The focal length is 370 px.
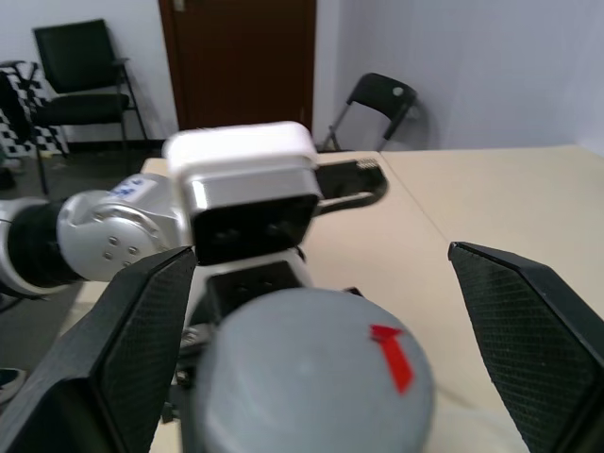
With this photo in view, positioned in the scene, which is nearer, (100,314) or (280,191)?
(100,314)

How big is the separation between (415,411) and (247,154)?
0.261 ft

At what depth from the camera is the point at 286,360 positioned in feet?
0.25

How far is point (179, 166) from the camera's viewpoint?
109 millimetres

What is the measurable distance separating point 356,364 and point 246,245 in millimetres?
67

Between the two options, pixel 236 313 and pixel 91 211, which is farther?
pixel 91 211

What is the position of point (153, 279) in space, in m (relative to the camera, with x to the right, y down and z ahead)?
(-0.028, 0.011, 0.074)

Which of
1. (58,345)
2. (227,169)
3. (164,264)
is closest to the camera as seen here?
(58,345)

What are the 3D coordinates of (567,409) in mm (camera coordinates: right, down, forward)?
(45, 31, 61)

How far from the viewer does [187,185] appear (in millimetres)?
110

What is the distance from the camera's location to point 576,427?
0.06 metres

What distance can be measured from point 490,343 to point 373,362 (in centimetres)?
2.8

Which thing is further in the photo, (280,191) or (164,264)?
(280,191)

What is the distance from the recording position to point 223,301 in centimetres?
12.3

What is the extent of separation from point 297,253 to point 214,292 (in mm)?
44

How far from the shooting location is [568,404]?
2.39 inches

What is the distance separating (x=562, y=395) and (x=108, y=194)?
226 millimetres

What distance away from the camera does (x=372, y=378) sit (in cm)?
7.5

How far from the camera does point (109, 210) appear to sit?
206 millimetres

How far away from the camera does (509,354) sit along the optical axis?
7.6 centimetres

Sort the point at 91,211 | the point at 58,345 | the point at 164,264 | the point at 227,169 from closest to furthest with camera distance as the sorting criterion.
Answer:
the point at 58,345, the point at 164,264, the point at 227,169, the point at 91,211

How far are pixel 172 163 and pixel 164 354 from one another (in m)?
0.06

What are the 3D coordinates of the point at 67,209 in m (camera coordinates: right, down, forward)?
(-0.134, -0.008, 0.216)
